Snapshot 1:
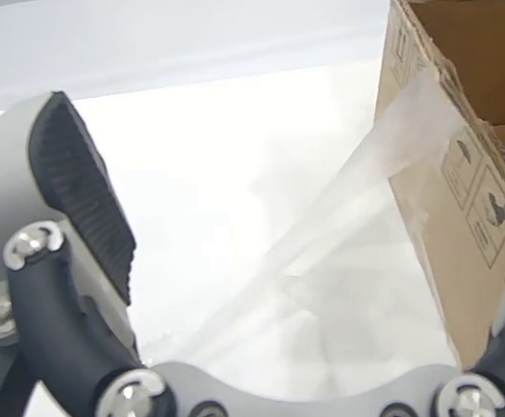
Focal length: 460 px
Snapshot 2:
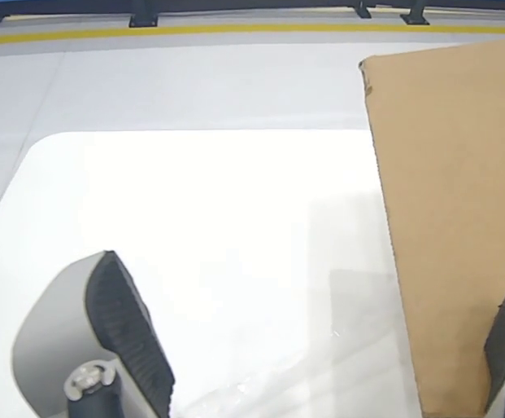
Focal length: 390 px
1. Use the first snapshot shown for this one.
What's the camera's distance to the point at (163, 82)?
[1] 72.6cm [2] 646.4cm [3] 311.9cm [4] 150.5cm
4
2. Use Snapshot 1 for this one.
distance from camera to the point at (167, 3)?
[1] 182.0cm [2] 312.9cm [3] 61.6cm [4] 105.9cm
1
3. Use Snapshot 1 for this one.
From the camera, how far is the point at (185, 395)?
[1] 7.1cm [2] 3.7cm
1
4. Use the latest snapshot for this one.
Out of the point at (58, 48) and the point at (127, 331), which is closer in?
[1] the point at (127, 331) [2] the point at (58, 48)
1
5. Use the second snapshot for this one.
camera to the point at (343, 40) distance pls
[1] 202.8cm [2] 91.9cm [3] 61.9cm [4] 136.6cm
1
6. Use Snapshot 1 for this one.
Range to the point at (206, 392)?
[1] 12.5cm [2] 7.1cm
2
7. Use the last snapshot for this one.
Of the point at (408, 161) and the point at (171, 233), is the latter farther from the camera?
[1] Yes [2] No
1
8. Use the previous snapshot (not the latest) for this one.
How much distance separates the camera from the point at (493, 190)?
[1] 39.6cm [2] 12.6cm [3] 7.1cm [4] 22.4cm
4
